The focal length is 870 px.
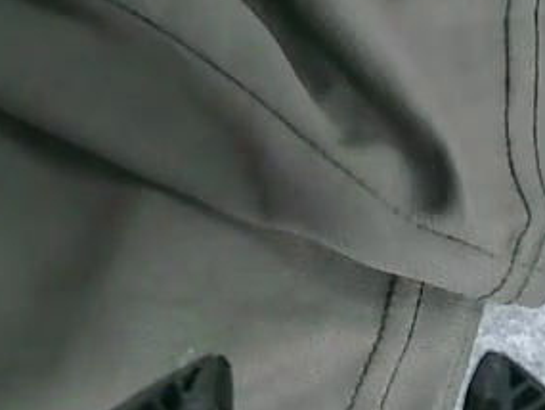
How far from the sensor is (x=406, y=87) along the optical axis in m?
0.162

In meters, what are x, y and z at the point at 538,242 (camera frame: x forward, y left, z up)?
(0.165, -0.051, -0.007)

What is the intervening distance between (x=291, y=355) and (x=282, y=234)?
2.6 centimetres

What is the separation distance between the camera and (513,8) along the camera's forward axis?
17.2 cm

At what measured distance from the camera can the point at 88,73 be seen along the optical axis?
16.4 centimetres

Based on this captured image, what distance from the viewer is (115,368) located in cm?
16.4

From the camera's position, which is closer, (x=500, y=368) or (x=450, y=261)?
(x=500, y=368)

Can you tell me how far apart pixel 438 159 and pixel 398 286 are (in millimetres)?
29

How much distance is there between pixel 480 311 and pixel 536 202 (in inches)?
0.97

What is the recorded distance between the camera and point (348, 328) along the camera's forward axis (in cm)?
17.8

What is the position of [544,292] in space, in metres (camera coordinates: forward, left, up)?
(0.172, -0.055, -0.017)

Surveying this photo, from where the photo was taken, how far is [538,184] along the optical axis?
16.6 cm

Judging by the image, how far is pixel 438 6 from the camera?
0.171 meters

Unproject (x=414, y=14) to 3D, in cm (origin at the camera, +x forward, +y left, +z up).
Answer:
(17.0, -2.8, 3.7)

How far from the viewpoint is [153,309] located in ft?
0.543

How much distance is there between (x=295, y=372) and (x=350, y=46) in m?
0.066

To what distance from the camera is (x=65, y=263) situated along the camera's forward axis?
16.8 cm

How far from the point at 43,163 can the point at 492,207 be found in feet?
0.286

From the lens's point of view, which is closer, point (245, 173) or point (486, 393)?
point (486, 393)

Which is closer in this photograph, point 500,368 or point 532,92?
point 500,368

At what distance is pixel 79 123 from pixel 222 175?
2.9cm
